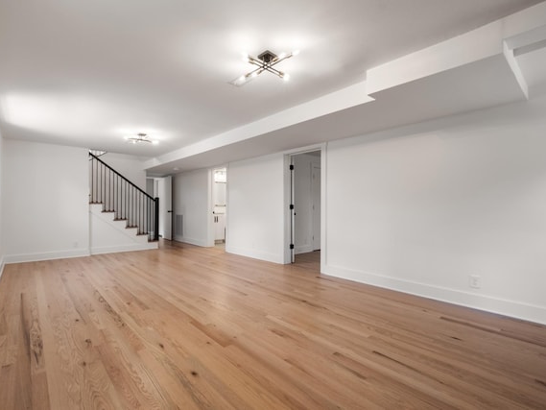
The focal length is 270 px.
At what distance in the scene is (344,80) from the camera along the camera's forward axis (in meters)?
2.99

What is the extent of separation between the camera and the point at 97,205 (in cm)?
669

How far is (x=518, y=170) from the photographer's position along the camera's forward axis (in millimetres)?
2994

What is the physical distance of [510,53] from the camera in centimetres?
220

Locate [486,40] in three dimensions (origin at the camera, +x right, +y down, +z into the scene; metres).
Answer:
(1.63, -1.25, 2.10)

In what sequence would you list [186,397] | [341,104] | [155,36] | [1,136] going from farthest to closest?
1. [1,136]
2. [341,104]
3. [155,36]
4. [186,397]

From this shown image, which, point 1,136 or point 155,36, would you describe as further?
point 1,136

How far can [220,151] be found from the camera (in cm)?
553

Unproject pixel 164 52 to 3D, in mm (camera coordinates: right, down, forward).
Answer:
(-996, -1398, 2458)

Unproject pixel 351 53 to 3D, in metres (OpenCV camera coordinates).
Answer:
(0.72, -1.39, 2.49)

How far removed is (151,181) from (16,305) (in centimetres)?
823

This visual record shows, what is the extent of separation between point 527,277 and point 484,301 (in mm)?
485

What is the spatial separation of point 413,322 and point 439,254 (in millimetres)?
1123

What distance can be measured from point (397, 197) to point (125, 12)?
3.70 metres

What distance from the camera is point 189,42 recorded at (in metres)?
2.31

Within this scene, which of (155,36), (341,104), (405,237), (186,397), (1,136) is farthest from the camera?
(1,136)

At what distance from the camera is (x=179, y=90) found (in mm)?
3264

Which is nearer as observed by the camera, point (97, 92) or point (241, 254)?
point (97, 92)

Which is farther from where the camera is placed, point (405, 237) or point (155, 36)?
point (405, 237)

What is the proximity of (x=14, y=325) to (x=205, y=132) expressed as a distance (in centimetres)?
380

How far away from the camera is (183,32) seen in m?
2.17

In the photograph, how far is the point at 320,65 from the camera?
270 centimetres

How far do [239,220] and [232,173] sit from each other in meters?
1.22
